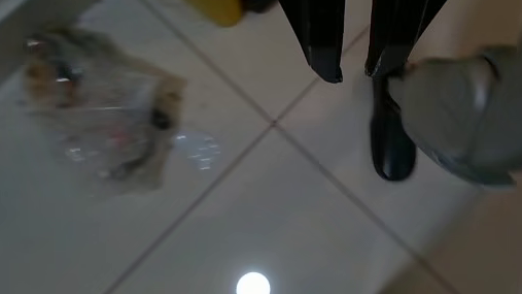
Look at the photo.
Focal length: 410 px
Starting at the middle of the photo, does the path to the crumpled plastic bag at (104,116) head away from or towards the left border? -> towards
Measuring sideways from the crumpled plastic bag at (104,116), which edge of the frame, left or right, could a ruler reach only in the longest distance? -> right
